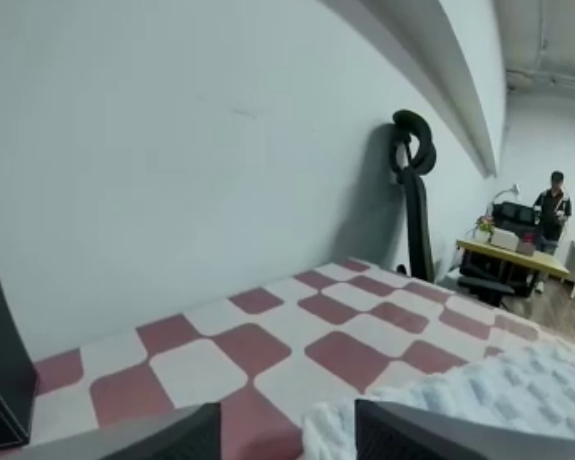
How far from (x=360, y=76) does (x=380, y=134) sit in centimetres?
18.6

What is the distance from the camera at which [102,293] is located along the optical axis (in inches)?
11.37

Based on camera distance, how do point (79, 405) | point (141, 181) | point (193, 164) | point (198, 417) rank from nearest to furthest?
point (198, 417) < point (79, 405) < point (141, 181) < point (193, 164)

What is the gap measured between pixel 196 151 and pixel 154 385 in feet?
1.01

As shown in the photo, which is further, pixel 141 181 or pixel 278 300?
pixel 278 300

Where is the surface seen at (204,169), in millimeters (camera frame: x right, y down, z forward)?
(-123, -93, 375)

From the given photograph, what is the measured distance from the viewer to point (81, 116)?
0.802 ft

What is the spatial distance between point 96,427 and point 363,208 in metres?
0.74

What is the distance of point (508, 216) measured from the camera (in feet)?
6.12

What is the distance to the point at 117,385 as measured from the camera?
0.593ft

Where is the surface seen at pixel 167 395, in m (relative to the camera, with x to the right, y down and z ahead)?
(-0.108, 0.142, 0.180)

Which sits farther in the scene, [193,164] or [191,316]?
[193,164]

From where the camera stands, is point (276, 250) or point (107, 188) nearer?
point (107, 188)

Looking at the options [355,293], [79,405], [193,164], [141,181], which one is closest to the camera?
[79,405]

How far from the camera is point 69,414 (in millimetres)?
137

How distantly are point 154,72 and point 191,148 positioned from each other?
0.372 feet

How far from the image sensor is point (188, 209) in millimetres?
366

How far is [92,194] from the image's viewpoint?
0.885 feet

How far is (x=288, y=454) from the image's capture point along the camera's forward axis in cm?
13.7

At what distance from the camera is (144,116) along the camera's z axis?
0.30 metres

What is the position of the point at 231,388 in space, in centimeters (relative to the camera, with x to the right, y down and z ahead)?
(-5.2, 14.3, 19.7)

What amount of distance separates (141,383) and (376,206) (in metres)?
0.78

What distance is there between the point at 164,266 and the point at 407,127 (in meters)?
0.72
